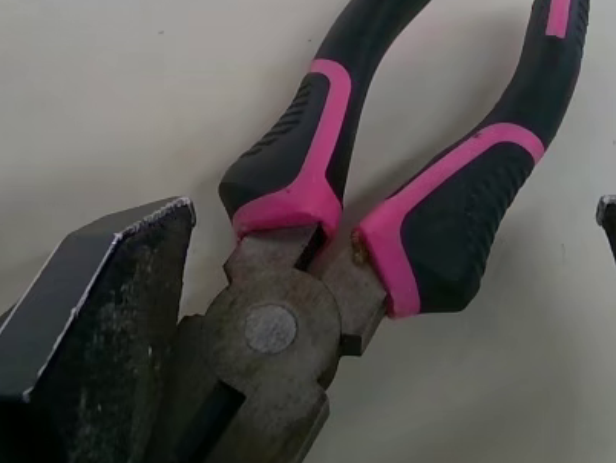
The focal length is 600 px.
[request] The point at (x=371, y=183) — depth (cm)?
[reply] 12.9 cm
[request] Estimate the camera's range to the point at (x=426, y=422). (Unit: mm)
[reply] 101 mm
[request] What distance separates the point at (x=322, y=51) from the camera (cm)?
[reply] 12.6 cm
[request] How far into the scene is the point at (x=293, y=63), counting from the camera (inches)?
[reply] 5.9 in
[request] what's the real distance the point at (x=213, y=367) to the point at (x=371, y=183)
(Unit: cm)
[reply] 6.0 cm
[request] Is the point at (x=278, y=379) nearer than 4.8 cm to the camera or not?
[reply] no
